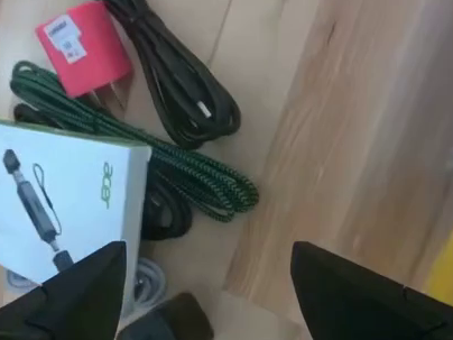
Prompt: In a coordinate system for this image where y increases upward, would the small black cube @ [165, 338] get a lower y value than the red charger @ [84, 49]?
Response: Yes

Prompt: Project the centers of the small black cube @ [165, 338] and the red charger @ [84, 49] onto the image's horizontal axis. Which end of the resulting interval, right or left, comes from the red charger @ [84, 49]?
Response: Left

Prompt: To approach the small black cube @ [165, 338] from the side away from the red charger @ [84, 49], do I come in from the left or right, in the camera view?
Response: Right

Prompt: Which has less clearance from the photo's bottom edge, the red charger @ [84, 49] or the small black cube @ [165, 338]?
Response: The small black cube

